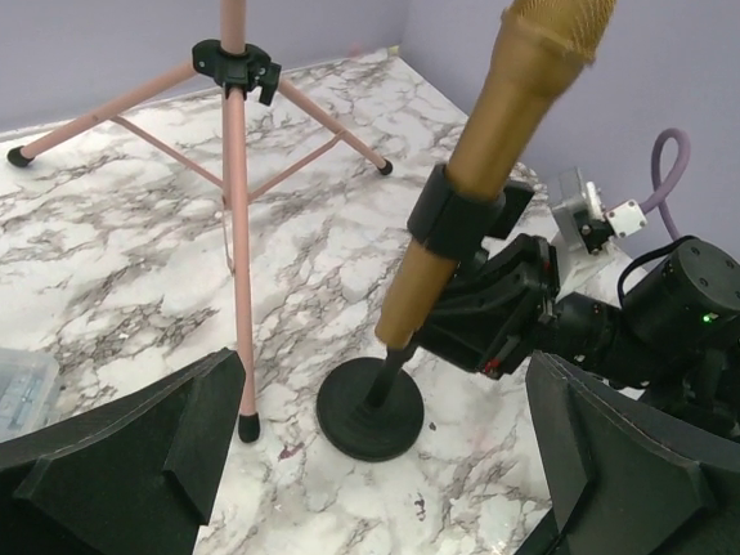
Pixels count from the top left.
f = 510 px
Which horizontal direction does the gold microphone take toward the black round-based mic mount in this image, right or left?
left
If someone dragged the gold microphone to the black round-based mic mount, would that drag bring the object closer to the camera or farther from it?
farther
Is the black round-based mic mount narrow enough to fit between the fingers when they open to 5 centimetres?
Nope
